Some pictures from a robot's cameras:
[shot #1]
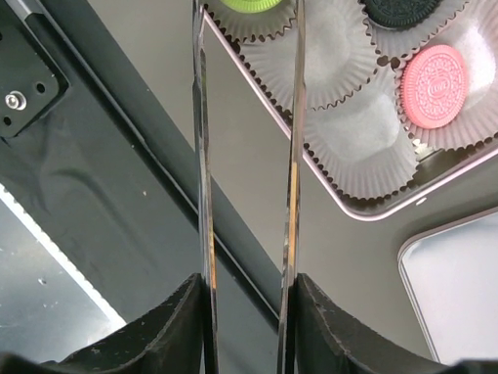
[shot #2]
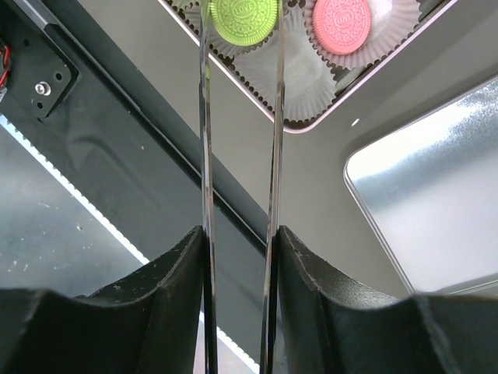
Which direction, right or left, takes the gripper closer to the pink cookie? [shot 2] Right
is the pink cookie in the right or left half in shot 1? Right
